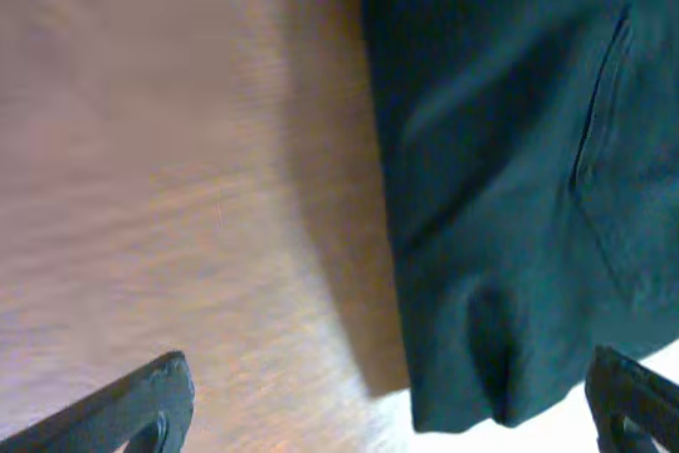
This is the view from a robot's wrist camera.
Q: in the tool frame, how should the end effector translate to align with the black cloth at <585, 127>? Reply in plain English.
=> Approximately 7.8 centimeters right and 3.6 centimeters up.
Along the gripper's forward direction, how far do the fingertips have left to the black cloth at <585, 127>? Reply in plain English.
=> 9.3 centimeters more.
